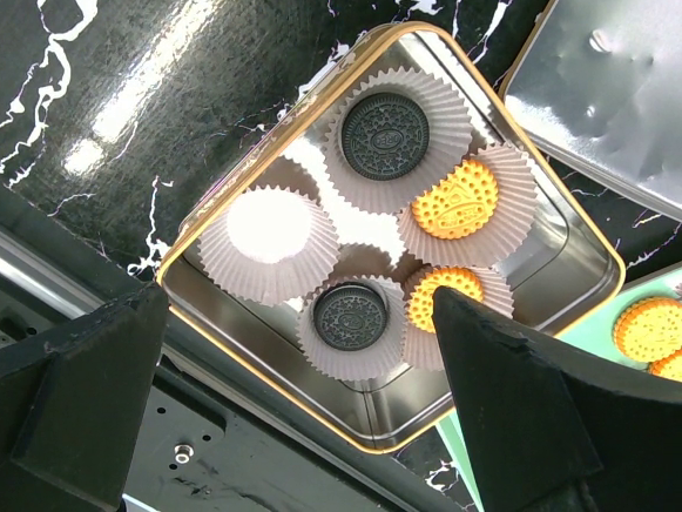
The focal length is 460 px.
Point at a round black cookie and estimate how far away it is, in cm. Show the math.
Location: (385, 127)
Edges: (341, 136), (429, 136)
Size in pixels = 429 - 341 = 88 px
Actual size ≈ 4.6 cm
Distance from the camera = focal length · actual size / size in pixels = 460 · 4.6 / 88 = 24.0 cm
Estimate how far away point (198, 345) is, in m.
0.328
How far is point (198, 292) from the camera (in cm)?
26.2
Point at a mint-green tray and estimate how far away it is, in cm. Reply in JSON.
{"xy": [592, 335], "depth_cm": 31.4}
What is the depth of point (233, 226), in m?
0.262
